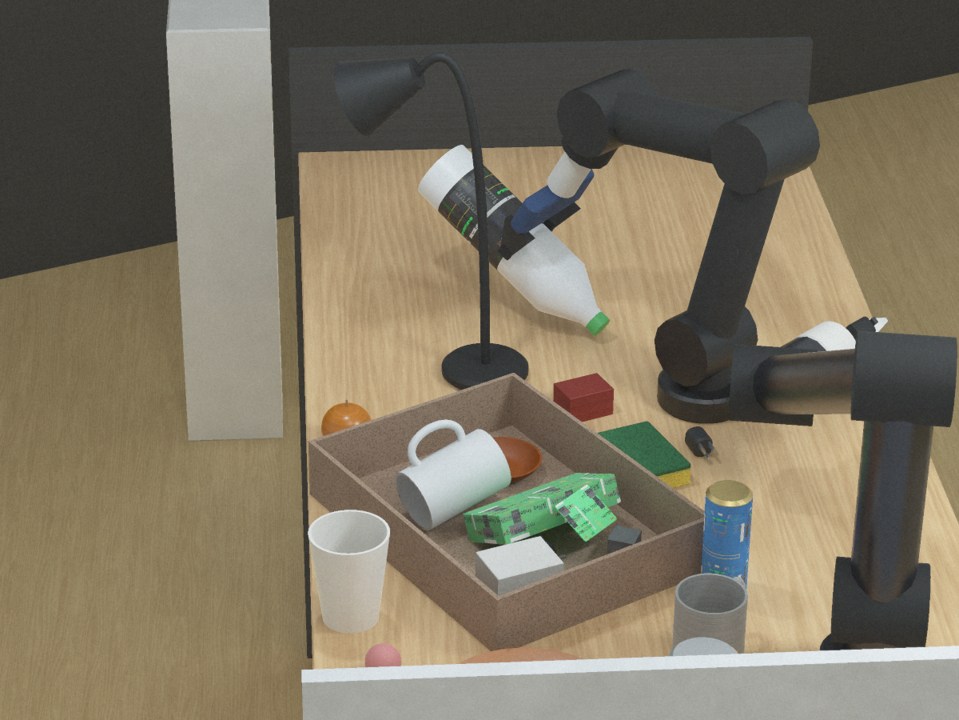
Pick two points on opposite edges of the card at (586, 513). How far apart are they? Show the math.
Physical size ≈ 5.3 cm
Endpoints: (571, 495), (600, 530)
Size in pixels = √((600 - 571)² + (530 - 495)²) = 45 px
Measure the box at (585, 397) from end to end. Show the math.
Physical size ≈ 7.1 cm
Endpoints: (559, 404), (613, 391)
Size in pixels = √((613 - 559)² + (404 - 391)²) = 56 px
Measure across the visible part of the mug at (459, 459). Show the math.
Physical size ≈ 13.3 cm
Endpoints: (399, 494), (494, 440)
Size in pixels = √((494 - 399)² + (494 - 440)²) = 109 px
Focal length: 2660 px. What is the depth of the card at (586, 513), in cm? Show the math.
Distance from the camera = focal length × physical size / size in pixels = 2660 × 5.3 / 45 = 313.3 cm
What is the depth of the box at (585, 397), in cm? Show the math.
Distance from the camera = focal length × physical size / size in pixels = 2660 × 7.1 / 56 = 337.2 cm
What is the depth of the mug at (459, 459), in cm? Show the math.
Distance from the camera = focal length × physical size / size in pixels = 2660 × 13.3 / 109 = 324.6 cm
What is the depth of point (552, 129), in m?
4.078
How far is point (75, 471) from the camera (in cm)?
505.1
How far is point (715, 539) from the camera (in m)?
2.989
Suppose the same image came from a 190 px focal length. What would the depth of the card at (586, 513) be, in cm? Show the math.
Distance from the camera = focal length × physical size / size in pixels = 190 × 5.3 / 45 = 22.4 cm
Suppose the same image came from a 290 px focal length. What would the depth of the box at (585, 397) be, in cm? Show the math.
Distance from the camera = focal length × physical size / size in pixels = 290 × 7.1 / 56 = 36.8 cm
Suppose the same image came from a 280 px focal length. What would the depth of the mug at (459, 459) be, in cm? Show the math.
Distance from the camera = focal length × physical size / size in pixels = 280 × 13.3 / 109 = 34.2 cm
